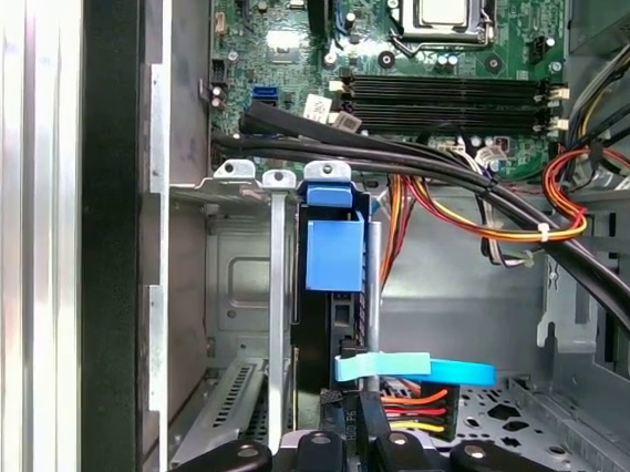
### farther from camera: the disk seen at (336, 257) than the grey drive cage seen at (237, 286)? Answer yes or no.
no

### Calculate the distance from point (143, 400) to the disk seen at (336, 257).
84 mm

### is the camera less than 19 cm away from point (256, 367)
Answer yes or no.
no

